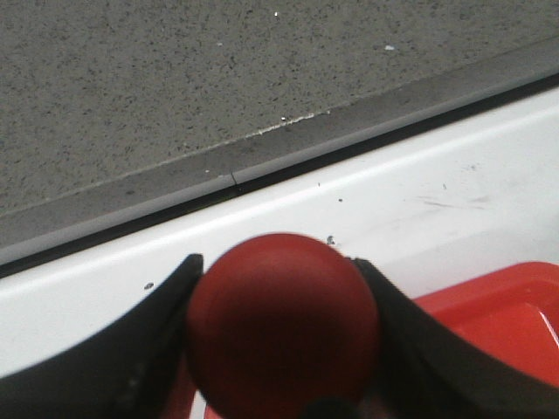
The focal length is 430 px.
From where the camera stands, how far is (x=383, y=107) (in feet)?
0.949

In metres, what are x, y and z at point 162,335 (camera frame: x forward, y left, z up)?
(0.080, 0.022, -0.027)

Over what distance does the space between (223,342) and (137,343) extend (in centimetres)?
1.9

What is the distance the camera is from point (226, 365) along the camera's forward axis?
0.087 meters

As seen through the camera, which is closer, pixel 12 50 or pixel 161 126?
pixel 161 126

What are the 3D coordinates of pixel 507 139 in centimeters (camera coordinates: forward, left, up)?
(35.6, -18.8, 4.2)

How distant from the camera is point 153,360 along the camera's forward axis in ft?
0.234

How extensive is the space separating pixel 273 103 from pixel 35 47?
18.4cm

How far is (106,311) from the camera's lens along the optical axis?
328mm

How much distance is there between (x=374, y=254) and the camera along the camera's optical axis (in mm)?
325

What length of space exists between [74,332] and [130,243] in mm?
75

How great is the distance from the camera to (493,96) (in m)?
0.375

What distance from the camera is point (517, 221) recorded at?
32.4 centimetres

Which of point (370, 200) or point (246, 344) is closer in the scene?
point (246, 344)

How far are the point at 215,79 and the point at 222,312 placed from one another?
0.738 feet

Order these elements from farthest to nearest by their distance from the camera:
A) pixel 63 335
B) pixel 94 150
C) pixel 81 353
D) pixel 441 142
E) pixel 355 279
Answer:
pixel 441 142 → pixel 63 335 → pixel 94 150 → pixel 355 279 → pixel 81 353

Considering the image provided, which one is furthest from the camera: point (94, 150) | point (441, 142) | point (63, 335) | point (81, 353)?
point (441, 142)

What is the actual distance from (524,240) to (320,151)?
0.539 ft

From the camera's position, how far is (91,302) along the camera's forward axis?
0.332m

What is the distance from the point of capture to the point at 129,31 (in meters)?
0.312

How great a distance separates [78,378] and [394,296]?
0.213ft

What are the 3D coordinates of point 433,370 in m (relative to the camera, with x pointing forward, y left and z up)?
(0.070, -0.025, -0.029)

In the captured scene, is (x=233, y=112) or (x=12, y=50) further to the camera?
(x=12, y=50)
